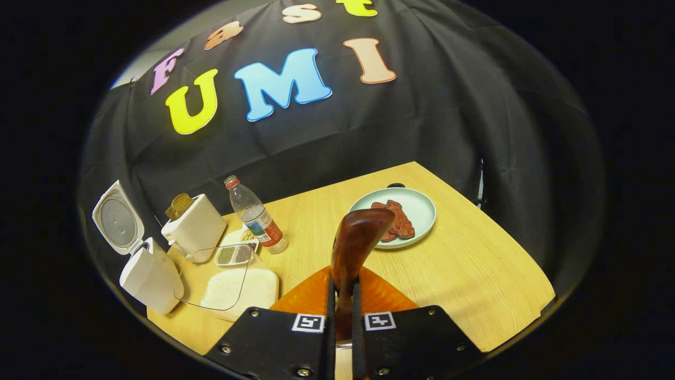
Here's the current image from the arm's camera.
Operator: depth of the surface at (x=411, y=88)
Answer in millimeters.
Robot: Around 591 millimeters.
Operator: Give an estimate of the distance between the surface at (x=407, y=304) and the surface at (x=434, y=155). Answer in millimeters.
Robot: Around 762 millimeters.
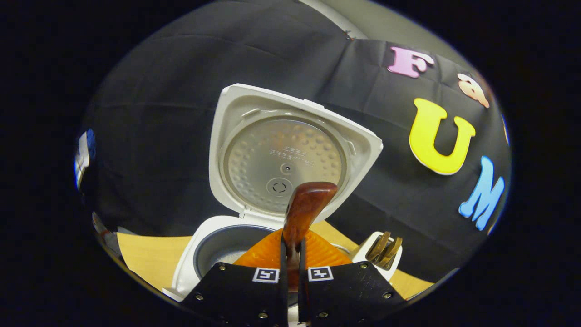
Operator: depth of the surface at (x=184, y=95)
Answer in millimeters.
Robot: Around 447 millimeters.
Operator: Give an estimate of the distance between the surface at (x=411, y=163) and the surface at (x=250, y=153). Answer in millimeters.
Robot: Around 603 millimeters.
